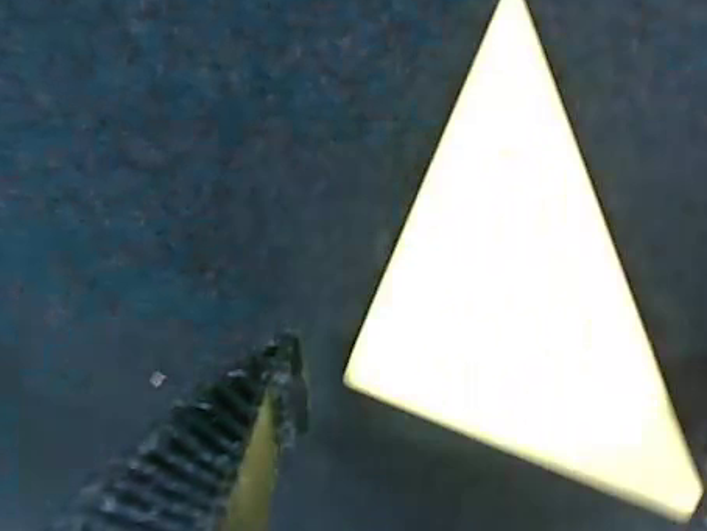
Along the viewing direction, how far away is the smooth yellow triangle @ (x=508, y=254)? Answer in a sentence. The distance from the camera to the smooth yellow triangle @ (x=508, y=254) comes out to 0.113 m.
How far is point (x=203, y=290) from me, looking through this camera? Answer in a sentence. In camera coordinates, point (x=203, y=290) has a depth of 0.131 m.
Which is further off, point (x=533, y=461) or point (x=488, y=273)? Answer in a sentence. Looking at point (x=533, y=461) and point (x=488, y=273), the one further back is point (x=533, y=461).
